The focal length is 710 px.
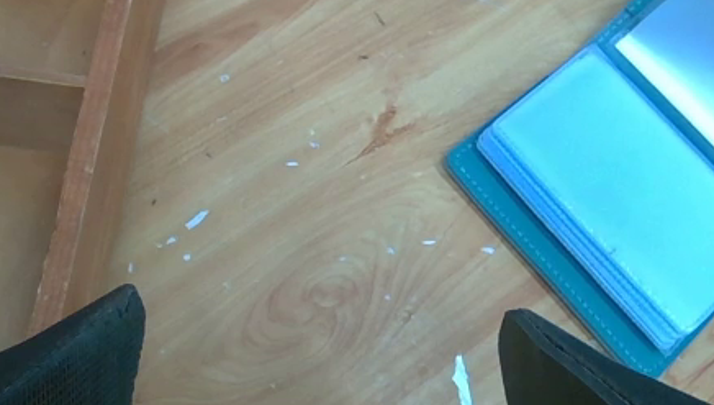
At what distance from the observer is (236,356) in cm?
21.9

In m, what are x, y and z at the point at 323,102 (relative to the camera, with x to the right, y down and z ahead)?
(-0.012, -0.036, 0.257)

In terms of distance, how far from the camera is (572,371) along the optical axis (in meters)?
0.108

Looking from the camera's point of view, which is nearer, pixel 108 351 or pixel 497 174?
pixel 108 351

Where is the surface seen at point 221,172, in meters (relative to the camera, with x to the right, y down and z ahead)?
(-0.046, -0.010, 0.240)

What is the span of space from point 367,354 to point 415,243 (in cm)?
4.2

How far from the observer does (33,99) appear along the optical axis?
0.195 m

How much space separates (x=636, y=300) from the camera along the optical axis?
236 mm

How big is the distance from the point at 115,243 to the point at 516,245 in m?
0.134

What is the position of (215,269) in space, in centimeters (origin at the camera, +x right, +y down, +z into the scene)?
(-4.6, 2.2, 22.8)

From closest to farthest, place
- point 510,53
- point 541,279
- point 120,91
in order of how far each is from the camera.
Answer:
point 120,91
point 541,279
point 510,53

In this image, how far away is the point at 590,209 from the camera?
0.800ft

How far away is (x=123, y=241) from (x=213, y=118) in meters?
0.053

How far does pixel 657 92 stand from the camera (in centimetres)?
26.4

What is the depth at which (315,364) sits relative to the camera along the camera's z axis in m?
0.223

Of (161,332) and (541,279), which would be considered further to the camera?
(541,279)

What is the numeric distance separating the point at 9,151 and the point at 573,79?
19.6 cm

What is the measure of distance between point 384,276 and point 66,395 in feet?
0.470

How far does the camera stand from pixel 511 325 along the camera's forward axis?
14.4cm

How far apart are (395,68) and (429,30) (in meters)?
0.023

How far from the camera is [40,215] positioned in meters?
0.218

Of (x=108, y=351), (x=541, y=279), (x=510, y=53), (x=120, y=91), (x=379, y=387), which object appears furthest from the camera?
(x=510, y=53)

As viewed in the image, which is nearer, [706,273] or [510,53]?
[706,273]
